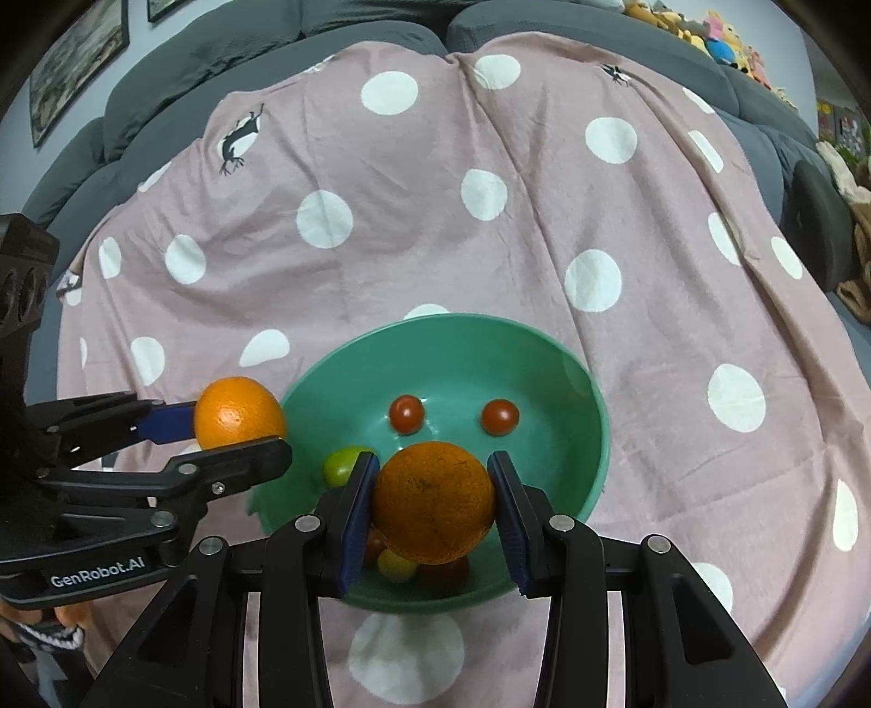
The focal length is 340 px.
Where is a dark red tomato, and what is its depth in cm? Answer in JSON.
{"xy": [500, 416], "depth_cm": 23.9}
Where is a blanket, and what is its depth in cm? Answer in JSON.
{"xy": [537, 180], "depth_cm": 32.9}
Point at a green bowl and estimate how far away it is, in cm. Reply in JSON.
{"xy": [458, 362], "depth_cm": 26.0}
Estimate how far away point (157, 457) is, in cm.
30.7
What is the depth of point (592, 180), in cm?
30.1
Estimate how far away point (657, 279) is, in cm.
27.4
